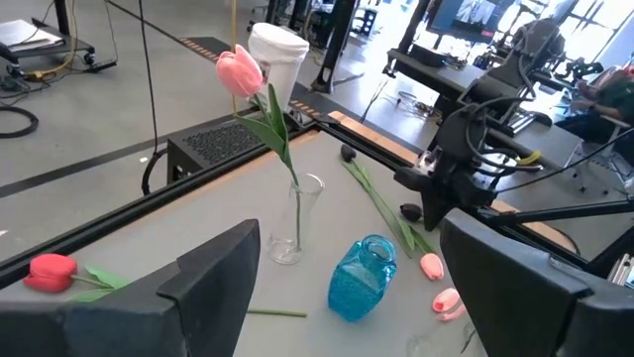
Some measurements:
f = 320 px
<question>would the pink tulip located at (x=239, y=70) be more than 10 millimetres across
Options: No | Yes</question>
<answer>Yes</answer>
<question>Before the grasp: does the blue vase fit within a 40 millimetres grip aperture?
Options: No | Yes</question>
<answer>No</answer>
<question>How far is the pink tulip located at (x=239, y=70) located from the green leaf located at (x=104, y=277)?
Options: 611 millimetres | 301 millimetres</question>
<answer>301 millimetres</answer>
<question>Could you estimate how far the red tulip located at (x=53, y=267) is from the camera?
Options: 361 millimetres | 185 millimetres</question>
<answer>361 millimetres</answer>
